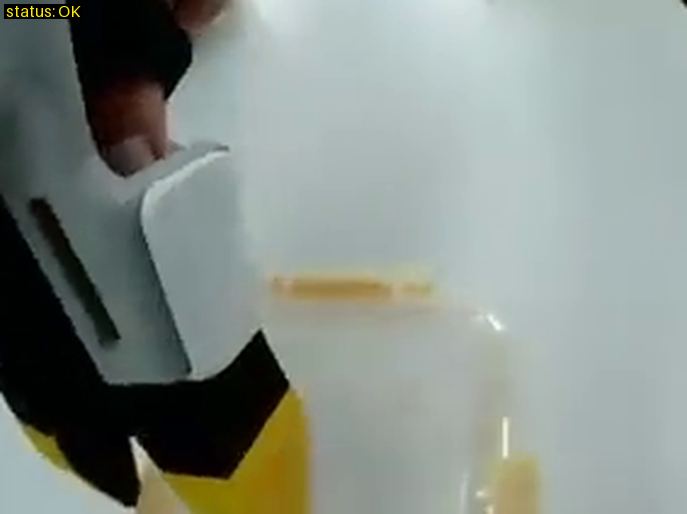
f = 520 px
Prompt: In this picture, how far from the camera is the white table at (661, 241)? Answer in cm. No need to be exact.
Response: The distance between the camera and the white table at (661, 241) comes out to 22 cm.

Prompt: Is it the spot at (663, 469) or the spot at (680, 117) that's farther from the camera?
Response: For the spot at (663, 469) versus the spot at (680, 117), the deeper object is the spot at (680, 117).

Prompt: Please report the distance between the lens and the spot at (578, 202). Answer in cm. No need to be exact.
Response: Relative to the camera, the spot at (578, 202) sits at a depth of 25 cm.

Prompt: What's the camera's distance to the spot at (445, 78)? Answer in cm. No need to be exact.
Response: The estimated depth of the spot at (445, 78) from the camera is 35 cm.

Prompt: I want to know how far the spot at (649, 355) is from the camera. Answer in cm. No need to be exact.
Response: From the look of it, the spot at (649, 355) is 19 cm from the camera.

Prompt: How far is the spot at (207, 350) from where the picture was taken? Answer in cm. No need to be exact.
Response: The range from the camera to the spot at (207, 350) is 7 cm.

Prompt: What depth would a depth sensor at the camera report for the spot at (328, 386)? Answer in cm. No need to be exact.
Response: Looking through the camera, the spot at (328, 386) is about 23 cm away.

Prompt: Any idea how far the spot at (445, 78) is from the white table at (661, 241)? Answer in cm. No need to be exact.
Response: distance from the spot at (445, 78) to the white table at (661, 241) is roughly 19 cm

